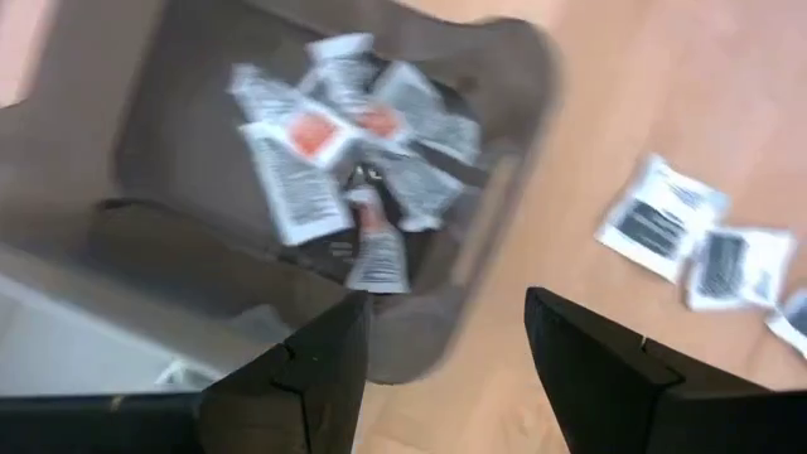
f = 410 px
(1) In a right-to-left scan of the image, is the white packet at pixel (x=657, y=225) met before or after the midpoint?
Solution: before
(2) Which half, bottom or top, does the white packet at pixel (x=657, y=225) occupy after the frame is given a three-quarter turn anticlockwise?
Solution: bottom
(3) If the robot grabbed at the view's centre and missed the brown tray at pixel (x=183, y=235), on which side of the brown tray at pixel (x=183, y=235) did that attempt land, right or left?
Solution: right
